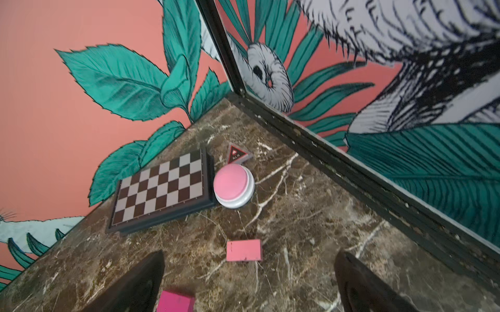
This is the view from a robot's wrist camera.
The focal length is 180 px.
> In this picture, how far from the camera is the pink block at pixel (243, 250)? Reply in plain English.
Depth: 29.4 cm.
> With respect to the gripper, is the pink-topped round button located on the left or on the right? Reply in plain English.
It's left for the pink-topped round button.
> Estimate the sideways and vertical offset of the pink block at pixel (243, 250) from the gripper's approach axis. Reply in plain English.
It's 0.8 cm left and 17.0 cm down in the gripper's frame.
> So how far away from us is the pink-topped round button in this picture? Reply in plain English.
Close to 34.6 cm.
